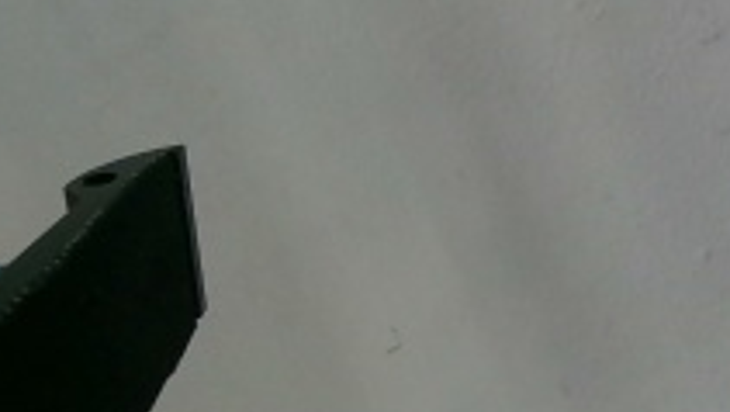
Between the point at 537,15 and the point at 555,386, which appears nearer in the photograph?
the point at 537,15

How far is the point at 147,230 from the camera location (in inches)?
3.74

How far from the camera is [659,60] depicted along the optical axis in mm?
202

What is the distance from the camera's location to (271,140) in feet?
0.71

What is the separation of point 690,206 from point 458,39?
83 mm

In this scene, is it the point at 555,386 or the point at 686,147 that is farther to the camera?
the point at 555,386

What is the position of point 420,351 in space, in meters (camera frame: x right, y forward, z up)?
(0.017, 0.228, -0.043)

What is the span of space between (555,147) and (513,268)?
0.124 feet

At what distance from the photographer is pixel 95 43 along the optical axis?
21.4 centimetres

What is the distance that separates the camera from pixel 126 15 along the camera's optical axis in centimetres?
21.2

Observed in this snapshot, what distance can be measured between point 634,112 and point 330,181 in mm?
89

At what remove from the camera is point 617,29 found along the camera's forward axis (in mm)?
201

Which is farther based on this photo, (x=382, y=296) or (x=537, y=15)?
(x=382, y=296)

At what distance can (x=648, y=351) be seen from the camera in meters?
0.22

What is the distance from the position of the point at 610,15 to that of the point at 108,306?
16.2 cm

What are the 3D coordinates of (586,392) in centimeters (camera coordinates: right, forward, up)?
(6.7, 22.8, -5.6)

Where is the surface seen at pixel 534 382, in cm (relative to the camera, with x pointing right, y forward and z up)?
(5.2, 22.8, -5.3)

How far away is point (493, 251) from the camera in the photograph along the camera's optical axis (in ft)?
0.72

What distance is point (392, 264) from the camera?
0.22 metres

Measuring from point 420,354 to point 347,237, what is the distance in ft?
0.14

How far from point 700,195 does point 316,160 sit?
0.366ft
